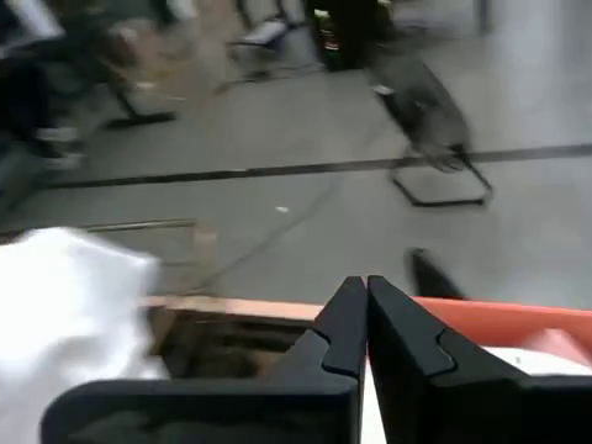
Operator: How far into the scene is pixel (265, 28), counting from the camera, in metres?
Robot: I'd say 3.242 metres.
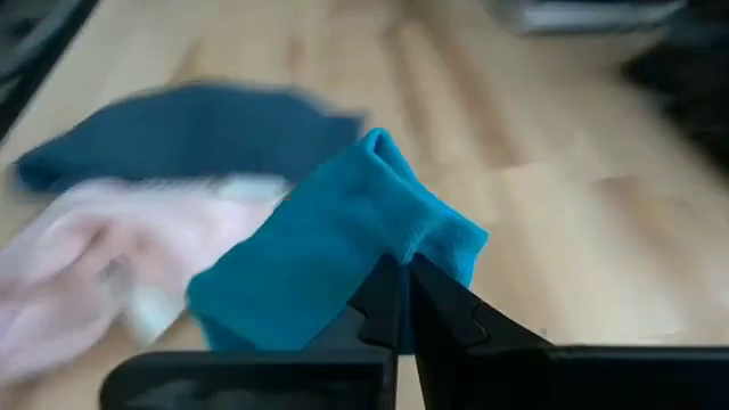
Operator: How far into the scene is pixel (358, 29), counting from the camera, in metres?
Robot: I'd say 0.438 metres.
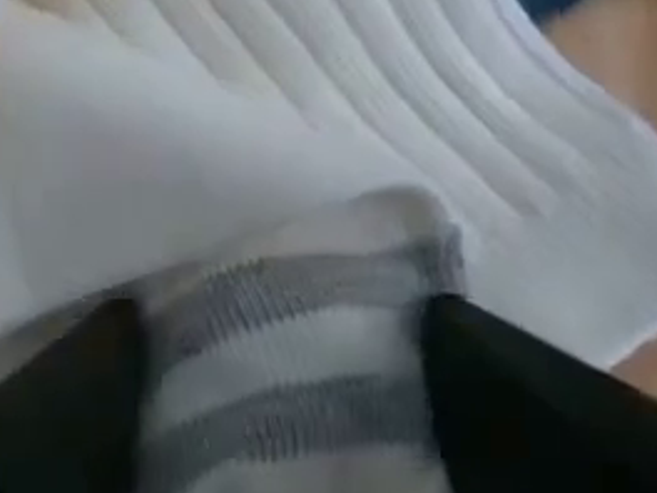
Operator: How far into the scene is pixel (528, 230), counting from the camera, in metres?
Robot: I'd say 0.116 metres.
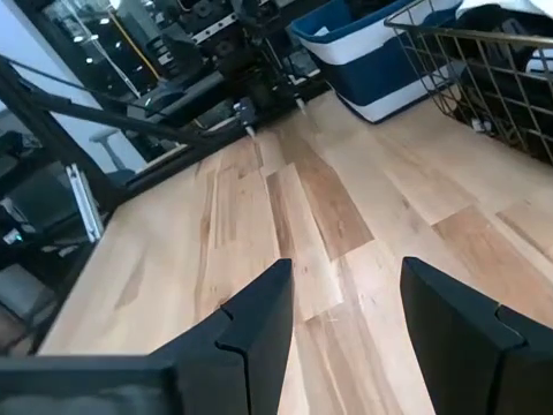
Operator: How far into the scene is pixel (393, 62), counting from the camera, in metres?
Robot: I'd say 0.436 metres.
